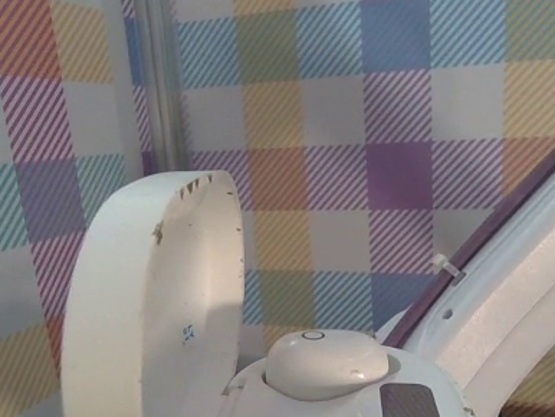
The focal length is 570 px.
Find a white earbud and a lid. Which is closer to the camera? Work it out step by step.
White earbud: pixel (317, 364), depth ≈ 8.5 cm
Lid: pixel (125, 376), depth ≈ 5.5 cm
Comparison: 5.5 < 8.5
Closer to the camera: lid
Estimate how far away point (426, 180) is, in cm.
74.1
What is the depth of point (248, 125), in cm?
79.6
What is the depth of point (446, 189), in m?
0.735
